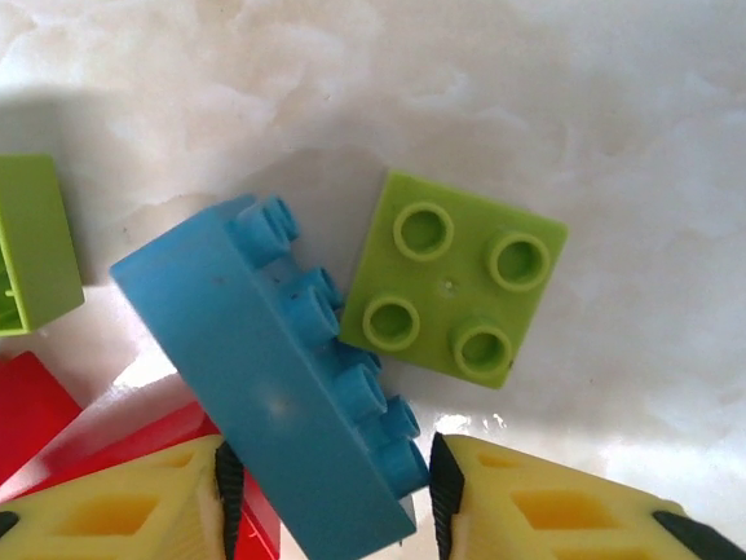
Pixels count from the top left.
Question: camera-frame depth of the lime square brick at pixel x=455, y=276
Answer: The z-distance from the camera to the lime square brick at pixel x=455, y=276 is 3.3 inches.

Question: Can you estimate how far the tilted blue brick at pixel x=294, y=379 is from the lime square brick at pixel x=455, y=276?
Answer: The vector from the lime square brick at pixel x=455, y=276 to the tilted blue brick at pixel x=294, y=379 has a length of 1.2 inches.

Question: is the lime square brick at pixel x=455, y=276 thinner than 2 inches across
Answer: yes

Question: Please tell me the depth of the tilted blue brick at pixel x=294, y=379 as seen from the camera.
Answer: The distance between the lens and the tilted blue brick at pixel x=294, y=379 is 3.1 inches.

